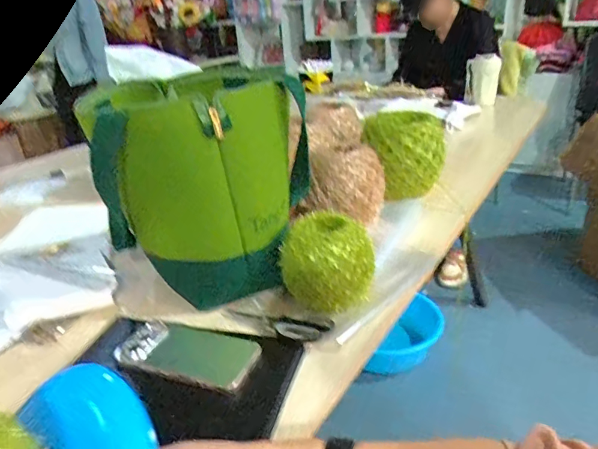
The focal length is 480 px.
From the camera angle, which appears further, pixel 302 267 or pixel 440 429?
pixel 440 429

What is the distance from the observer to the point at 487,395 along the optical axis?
1652mm

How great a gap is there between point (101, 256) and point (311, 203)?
0.359 metres

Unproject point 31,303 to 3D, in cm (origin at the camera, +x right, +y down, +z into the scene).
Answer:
(-37.0, 10.9, 66.9)

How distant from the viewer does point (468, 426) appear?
5.536ft

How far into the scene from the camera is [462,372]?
1.613m

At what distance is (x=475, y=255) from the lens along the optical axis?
76.41 inches

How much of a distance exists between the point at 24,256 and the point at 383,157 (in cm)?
65.4

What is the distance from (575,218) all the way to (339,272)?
2279 mm

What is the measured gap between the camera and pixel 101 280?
2.293 ft

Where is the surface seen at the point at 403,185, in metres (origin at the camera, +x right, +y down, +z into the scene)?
(0.206, -0.076, 0.950)

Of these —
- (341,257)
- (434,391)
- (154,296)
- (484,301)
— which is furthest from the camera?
(484,301)

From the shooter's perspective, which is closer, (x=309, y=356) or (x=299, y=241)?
(x=309, y=356)

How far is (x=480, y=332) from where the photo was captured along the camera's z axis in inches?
67.80

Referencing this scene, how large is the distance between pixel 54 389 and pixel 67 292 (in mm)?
387

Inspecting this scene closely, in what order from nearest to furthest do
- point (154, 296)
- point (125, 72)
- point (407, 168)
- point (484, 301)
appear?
point (154, 296) → point (407, 168) → point (125, 72) → point (484, 301)

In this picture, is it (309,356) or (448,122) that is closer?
(309,356)

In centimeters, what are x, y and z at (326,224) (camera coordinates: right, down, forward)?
(3.8, 0.0, 66.1)

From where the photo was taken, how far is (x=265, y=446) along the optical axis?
0.379 metres

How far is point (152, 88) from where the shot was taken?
751mm

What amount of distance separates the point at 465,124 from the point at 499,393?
0.927 m

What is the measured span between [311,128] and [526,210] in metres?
1.765

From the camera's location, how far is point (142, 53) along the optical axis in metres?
1.221
